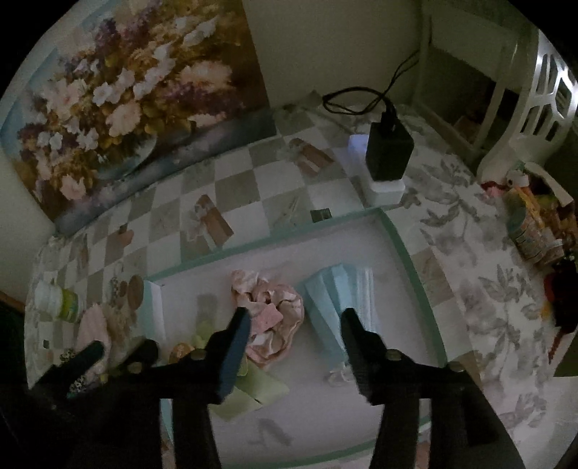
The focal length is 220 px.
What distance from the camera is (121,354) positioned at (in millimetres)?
225

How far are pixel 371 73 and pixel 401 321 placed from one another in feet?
1.536

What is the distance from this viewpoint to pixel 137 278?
0.268m

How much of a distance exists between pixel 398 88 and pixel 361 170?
1.026ft

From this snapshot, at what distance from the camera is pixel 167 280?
0.247 m

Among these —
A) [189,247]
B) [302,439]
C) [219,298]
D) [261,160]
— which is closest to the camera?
[302,439]

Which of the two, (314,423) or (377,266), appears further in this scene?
(377,266)

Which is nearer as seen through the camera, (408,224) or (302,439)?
(302,439)

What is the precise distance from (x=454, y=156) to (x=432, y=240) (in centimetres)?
20.7

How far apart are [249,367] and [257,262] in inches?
4.51

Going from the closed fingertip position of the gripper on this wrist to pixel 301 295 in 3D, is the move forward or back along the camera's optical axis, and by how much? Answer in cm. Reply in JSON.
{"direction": "forward", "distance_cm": 7.9}

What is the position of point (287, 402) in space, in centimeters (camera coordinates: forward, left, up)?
(18.7, 0.6, -14.8)

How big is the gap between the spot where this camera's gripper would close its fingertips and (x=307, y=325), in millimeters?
95

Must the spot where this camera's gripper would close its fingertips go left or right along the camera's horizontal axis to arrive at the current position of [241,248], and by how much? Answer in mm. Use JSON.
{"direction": "left", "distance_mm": 58}

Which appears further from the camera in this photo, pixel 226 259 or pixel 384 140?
pixel 226 259

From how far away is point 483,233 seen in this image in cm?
23.2

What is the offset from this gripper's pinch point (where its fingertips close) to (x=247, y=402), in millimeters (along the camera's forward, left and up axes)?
(30, 41, -93)

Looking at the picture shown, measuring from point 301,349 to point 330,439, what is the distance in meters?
0.106

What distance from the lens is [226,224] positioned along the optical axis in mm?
280

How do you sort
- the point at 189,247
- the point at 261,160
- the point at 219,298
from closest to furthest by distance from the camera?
the point at 219,298 < the point at 189,247 < the point at 261,160

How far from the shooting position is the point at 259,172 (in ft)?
1.016

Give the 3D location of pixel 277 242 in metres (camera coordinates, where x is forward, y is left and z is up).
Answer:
(0.245, 0.017, 0.012)

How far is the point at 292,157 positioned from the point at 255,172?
0.195ft

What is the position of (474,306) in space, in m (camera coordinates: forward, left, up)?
(0.197, -0.220, -0.064)

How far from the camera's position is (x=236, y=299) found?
8.56 inches

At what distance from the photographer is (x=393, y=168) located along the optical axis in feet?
0.739

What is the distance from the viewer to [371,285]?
202 millimetres
